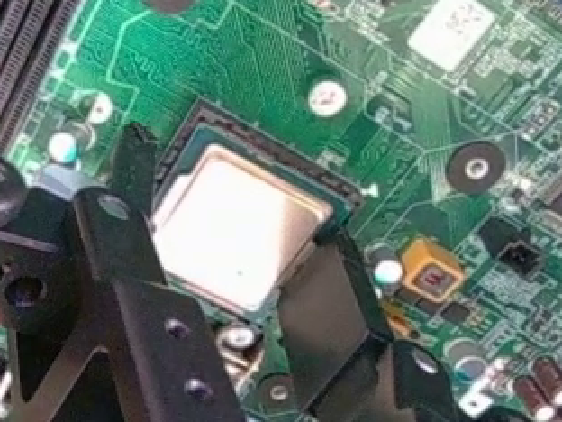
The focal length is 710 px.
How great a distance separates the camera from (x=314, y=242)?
160mm

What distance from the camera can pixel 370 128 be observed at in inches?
6.10

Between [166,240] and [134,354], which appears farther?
[166,240]

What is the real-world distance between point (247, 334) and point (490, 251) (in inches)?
2.35

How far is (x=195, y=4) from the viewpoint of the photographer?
0.139 meters

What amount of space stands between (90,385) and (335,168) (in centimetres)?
8.8

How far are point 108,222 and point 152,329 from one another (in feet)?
0.084

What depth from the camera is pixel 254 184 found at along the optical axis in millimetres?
151

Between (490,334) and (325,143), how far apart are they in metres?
0.069

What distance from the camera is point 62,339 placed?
105mm

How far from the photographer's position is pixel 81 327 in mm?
90

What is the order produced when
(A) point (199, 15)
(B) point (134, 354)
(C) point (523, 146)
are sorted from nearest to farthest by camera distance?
(B) point (134, 354) → (A) point (199, 15) → (C) point (523, 146)

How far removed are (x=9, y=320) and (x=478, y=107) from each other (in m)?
0.103

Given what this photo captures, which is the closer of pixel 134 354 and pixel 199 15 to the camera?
pixel 134 354

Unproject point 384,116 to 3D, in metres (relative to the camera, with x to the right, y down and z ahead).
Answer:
(0.021, -0.019, 0.154)

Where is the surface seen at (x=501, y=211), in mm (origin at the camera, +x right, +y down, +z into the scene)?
(48, 1, 168)

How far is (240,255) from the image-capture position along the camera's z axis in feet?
0.521

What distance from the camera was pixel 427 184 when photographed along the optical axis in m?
0.163

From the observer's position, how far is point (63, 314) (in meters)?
0.104

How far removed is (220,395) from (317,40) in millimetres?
86

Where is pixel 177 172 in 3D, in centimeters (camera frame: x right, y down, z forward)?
(-2.2, -0.8, 15.1)

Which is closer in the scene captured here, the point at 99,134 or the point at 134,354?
the point at 134,354

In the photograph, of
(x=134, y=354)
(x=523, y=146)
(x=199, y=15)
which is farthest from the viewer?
(x=523, y=146)
